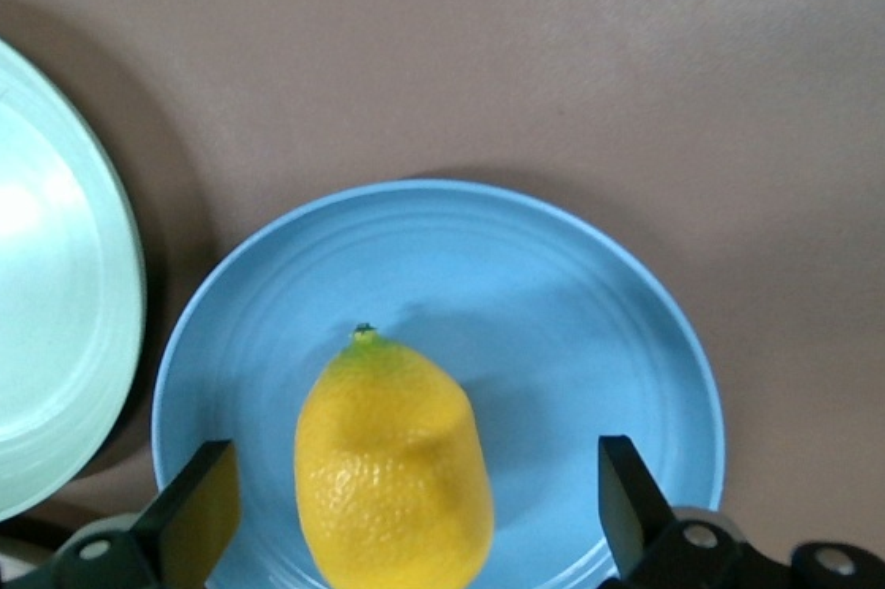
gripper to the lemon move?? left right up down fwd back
0.9 centimeters to the left / 1.4 centimeters down / 0.9 centimeters forward.
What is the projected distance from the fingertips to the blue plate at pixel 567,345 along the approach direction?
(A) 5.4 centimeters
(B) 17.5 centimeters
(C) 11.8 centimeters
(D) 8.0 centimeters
(A) 5.4 centimeters
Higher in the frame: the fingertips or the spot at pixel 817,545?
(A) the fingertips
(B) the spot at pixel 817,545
(A) the fingertips
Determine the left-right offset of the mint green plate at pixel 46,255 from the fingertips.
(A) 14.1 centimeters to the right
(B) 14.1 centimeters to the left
(B) 14.1 centimeters to the left
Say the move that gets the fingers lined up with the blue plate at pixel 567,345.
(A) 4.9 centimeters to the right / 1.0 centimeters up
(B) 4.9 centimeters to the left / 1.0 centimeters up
(A) 4.9 centimeters to the right / 1.0 centimeters up
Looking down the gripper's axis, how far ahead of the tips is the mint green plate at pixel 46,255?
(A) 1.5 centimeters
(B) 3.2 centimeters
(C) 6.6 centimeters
(C) 6.6 centimeters
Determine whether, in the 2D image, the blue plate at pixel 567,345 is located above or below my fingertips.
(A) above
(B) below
(A) above
